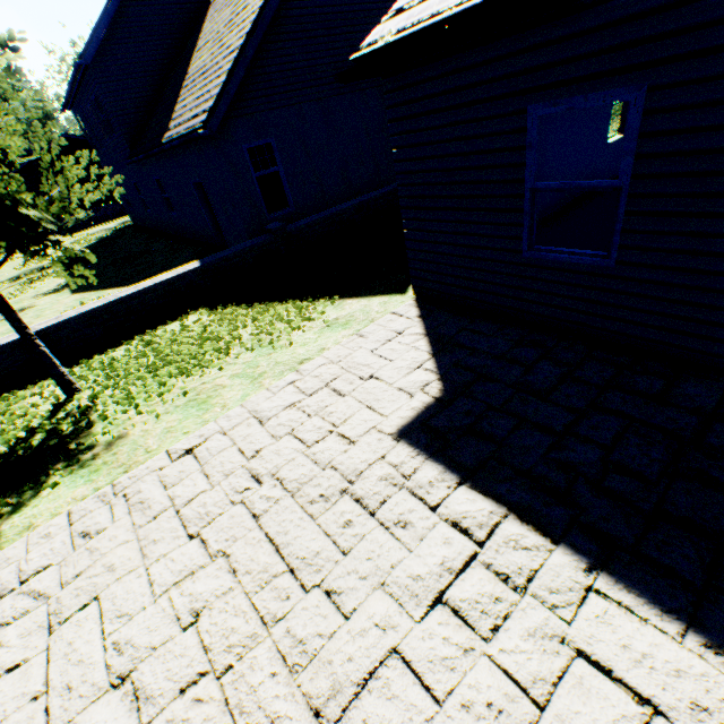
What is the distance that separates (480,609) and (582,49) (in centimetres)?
464

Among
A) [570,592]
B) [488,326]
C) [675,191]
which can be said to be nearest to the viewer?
[570,592]

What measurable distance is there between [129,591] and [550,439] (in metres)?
3.96

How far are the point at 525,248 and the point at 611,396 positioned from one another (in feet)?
6.61

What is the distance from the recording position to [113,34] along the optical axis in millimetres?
14906

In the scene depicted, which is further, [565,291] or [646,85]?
[565,291]

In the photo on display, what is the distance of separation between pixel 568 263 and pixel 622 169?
3.45 ft

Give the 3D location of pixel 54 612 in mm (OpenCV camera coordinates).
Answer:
(-2590, 2113, 3053)

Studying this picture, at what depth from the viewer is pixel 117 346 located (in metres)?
7.54

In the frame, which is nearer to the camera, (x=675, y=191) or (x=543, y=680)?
(x=543, y=680)

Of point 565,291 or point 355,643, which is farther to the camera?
point 565,291

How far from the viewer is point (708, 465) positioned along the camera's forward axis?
9.52 feet

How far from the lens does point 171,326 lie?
7875 millimetres

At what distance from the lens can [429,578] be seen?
265 centimetres

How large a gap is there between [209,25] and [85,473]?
16449mm

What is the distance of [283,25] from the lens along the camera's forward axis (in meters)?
9.90

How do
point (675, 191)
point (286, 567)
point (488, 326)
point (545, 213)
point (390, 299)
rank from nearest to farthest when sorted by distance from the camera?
point (286, 567) < point (675, 191) < point (488, 326) < point (390, 299) < point (545, 213)

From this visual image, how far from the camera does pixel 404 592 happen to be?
2615 mm

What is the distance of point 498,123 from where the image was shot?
13.2 feet

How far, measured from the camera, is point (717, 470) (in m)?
2.86

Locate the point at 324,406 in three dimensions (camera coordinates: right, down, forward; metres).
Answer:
(-0.47, 0.56, 4.53)

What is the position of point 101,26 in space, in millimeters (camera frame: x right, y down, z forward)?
(-10321, -13276, 14328)

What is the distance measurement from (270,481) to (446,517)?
1788mm
